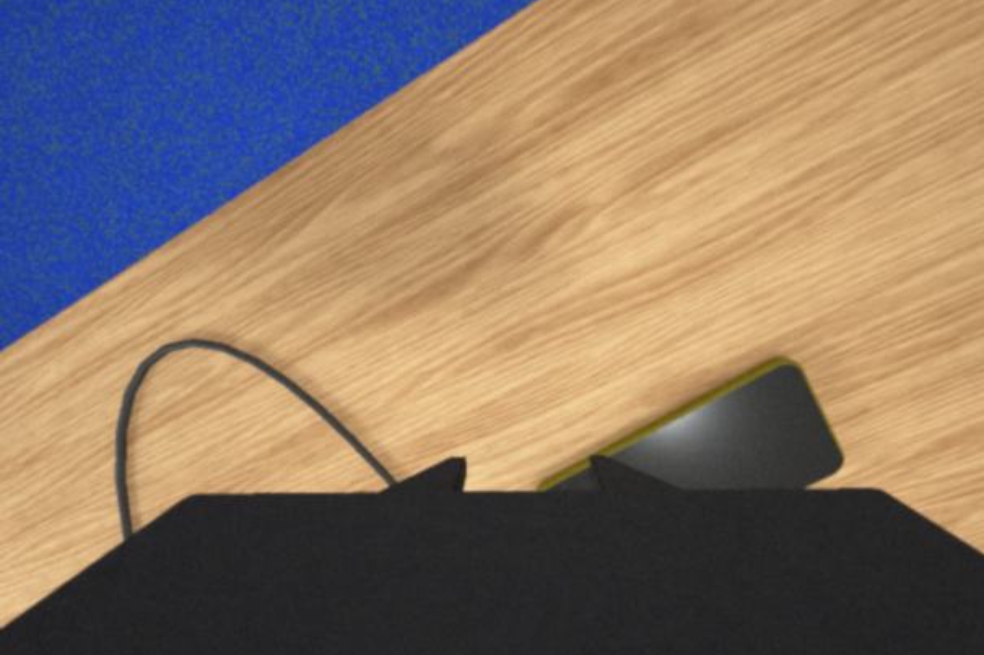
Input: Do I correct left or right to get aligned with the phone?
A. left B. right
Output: B
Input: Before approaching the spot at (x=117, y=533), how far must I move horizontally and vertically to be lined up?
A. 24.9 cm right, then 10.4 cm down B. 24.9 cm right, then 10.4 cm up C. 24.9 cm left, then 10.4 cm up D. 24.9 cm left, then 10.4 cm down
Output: D
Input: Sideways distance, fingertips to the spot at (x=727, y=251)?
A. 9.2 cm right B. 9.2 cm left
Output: A
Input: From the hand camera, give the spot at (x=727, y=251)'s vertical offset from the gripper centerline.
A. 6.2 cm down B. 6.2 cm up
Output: B
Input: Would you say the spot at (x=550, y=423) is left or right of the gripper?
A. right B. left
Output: A
